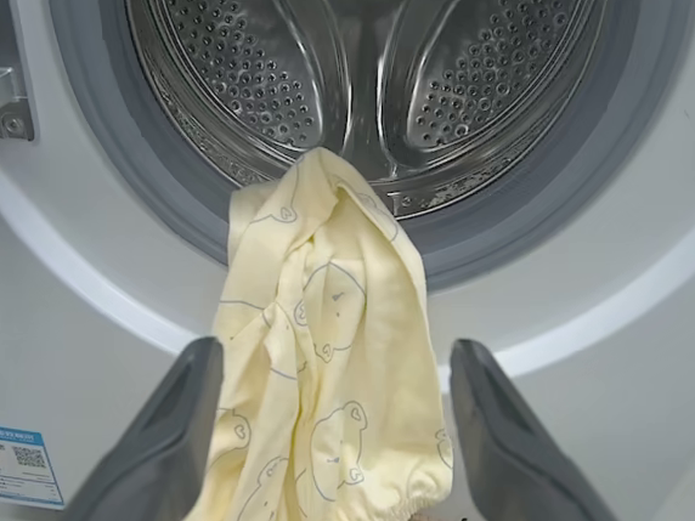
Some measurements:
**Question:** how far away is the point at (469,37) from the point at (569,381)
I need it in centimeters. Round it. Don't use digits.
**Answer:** Twenty-three centimetres.

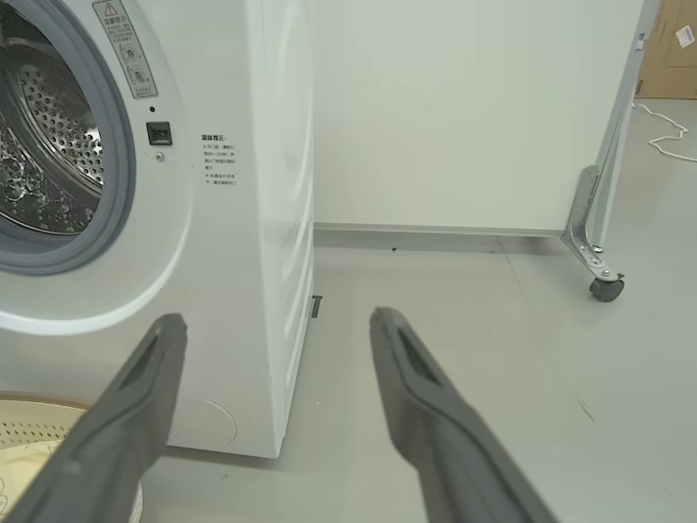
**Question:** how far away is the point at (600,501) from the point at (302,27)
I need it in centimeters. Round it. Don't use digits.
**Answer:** Seventy-one centimetres.

